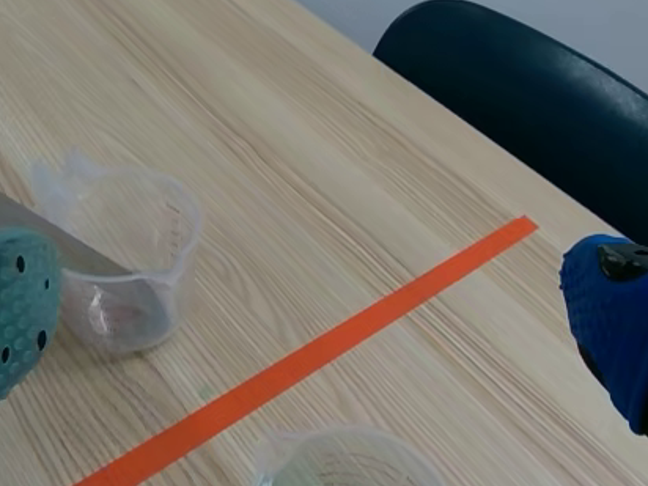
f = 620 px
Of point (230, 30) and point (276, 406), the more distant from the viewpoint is point (230, 30).
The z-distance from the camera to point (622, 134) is 56 cm.
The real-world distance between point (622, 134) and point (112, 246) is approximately 46 cm.
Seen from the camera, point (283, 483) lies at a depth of 30 cm.
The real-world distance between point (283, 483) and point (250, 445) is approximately 7 cm.
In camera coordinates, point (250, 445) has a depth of 36 cm.
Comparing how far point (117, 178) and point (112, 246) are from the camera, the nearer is point (117, 178).
